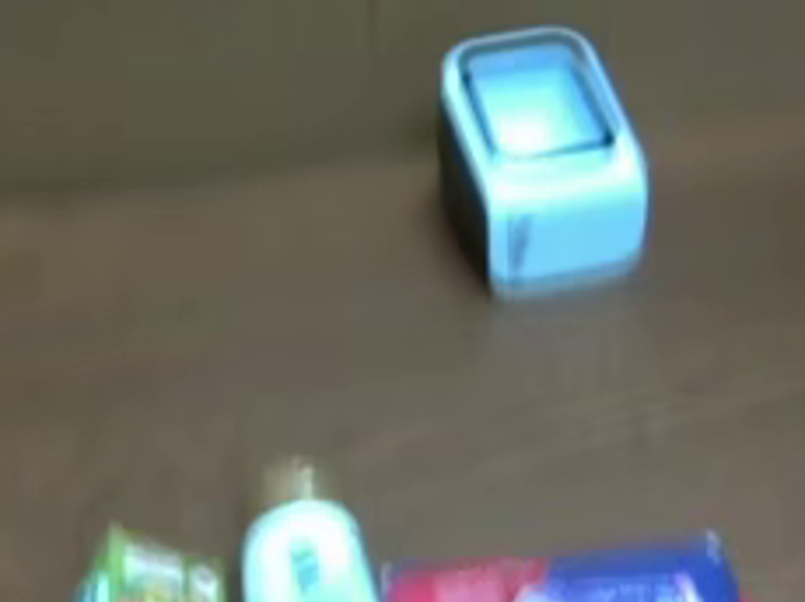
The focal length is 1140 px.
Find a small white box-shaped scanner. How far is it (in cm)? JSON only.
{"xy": [540, 162], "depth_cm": 60.0}
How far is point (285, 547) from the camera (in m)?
0.449
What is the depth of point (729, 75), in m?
0.738
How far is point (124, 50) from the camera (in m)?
0.686
